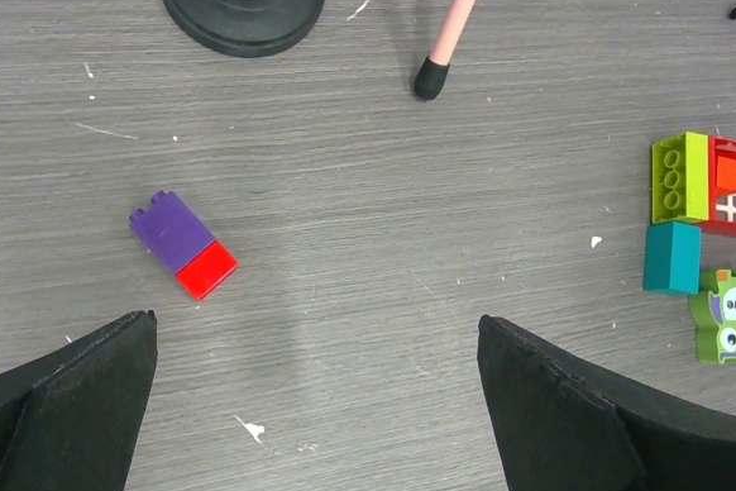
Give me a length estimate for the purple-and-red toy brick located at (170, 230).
Approximately 5.8 cm.

